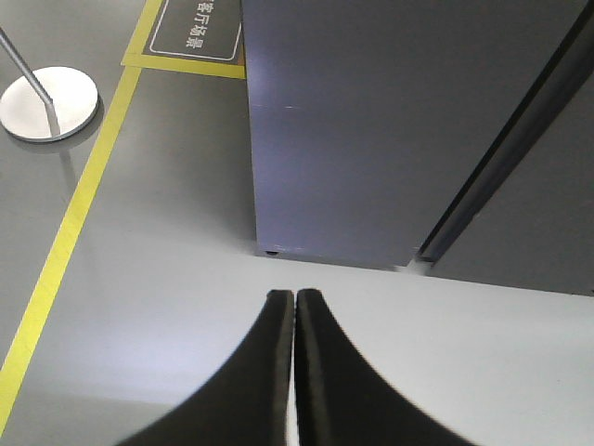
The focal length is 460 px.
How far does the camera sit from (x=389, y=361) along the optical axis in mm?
1013

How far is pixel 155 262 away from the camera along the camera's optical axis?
1.046 metres

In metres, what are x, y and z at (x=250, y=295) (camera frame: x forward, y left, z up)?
(1.033, 0.098, -0.202)

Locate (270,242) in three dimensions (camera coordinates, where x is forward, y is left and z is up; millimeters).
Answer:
(1127, 57, -90)

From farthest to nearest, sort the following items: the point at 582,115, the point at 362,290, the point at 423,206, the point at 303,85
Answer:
1. the point at 362,290
2. the point at 423,206
3. the point at 303,85
4. the point at 582,115

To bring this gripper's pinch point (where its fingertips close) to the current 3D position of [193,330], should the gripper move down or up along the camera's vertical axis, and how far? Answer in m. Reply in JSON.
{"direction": "down", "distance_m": 0.259}

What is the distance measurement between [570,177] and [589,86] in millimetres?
525

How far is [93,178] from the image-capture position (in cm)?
101.0

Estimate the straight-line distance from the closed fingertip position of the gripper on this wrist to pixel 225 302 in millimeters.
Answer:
978

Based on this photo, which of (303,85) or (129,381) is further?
(129,381)

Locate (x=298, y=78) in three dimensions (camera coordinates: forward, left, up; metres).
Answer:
(0.638, -0.006, 0.177)

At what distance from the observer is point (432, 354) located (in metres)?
1.098

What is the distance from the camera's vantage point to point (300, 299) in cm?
11.2

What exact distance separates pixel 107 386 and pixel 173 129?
0.598 meters

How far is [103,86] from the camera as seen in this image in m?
1.457

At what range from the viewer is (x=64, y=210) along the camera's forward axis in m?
1.185

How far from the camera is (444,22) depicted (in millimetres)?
544

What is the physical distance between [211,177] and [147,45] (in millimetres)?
794

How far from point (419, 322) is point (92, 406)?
0.755 meters

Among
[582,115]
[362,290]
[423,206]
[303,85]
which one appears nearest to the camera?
[582,115]

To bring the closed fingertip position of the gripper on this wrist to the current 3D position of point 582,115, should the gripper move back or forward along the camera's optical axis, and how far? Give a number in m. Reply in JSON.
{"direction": "forward", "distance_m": 0.383}

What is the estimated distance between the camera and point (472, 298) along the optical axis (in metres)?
1.141

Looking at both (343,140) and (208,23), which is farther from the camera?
(208,23)

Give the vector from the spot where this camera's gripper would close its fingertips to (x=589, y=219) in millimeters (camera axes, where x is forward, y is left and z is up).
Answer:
(377, -318, 15)

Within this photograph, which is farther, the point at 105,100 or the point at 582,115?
the point at 105,100

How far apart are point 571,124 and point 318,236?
0.558 m

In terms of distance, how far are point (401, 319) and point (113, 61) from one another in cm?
120.0
